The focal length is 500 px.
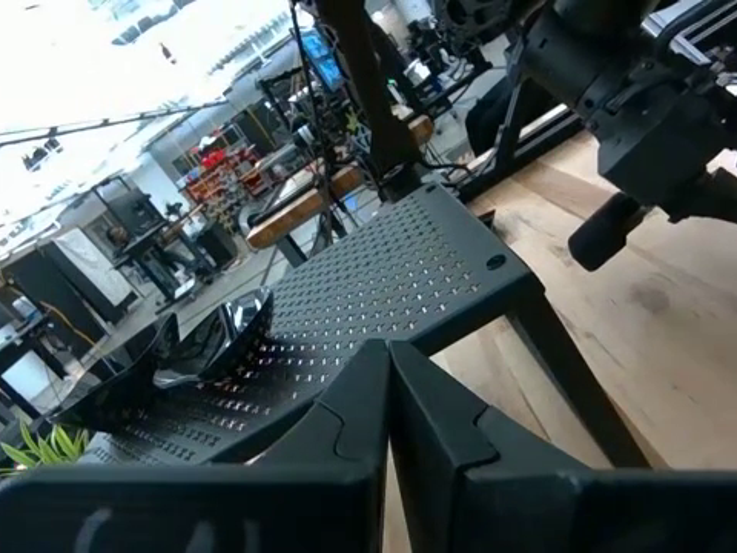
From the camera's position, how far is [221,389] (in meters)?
0.295

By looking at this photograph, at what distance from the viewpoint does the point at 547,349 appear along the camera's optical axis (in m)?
0.228

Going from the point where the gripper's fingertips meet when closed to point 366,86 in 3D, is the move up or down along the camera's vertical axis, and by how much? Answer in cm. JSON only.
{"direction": "up", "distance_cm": 25.4}

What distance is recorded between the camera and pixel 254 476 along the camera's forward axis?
0.034 metres

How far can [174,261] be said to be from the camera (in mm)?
4335

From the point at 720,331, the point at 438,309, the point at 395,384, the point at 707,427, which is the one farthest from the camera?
the point at 720,331

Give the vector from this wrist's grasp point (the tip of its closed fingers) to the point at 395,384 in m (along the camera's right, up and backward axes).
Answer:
(-0.001, 0.001, 0.022)

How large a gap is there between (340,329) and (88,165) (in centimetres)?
483.1

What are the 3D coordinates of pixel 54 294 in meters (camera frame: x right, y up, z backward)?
(-2.088, -0.118, -3.203)

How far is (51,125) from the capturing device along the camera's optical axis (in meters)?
4.071

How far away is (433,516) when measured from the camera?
0.071 meters

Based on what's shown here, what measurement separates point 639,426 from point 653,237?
0.201 meters

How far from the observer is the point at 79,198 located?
4.286 m

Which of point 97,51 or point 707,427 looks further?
point 97,51

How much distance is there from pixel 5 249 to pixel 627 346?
4.914m

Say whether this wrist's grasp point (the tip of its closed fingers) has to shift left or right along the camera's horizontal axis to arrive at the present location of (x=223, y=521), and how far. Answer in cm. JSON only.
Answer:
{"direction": "left", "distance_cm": 1.6}

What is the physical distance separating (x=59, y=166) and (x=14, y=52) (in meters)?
0.909

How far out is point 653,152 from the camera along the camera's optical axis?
0.843 feet

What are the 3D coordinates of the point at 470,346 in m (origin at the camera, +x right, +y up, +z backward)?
(0.089, -0.062, -0.442)

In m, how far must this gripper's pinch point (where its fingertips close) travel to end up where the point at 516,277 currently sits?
0.124

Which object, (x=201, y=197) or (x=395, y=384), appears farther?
(x=201, y=197)

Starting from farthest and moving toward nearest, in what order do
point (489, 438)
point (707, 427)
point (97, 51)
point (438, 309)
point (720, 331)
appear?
1. point (97, 51)
2. point (720, 331)
3. point (707, 427)
4. point (438, 309)
5. point (489, 438)

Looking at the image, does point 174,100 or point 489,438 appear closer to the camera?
point 489,438

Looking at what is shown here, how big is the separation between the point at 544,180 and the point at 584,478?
67.0 cm

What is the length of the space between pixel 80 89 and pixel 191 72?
3.009ft

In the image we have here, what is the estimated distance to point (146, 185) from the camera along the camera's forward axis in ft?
14.502

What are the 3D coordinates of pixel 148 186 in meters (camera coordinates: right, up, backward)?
(-1.999, 0.812, -4.425)
